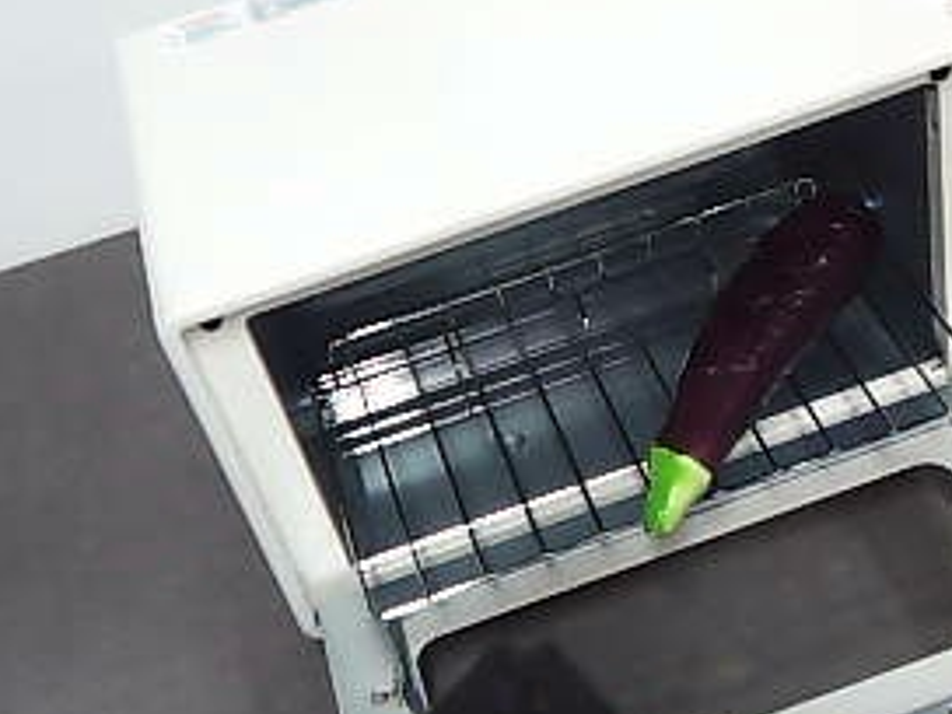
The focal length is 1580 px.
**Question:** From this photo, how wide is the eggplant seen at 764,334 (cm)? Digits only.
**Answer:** 3.6

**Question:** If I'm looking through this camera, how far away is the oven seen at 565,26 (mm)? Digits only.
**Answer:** 604

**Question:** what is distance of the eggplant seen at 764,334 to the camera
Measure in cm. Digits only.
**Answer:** 60.0

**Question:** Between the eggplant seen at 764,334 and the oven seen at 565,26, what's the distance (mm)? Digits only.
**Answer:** 140

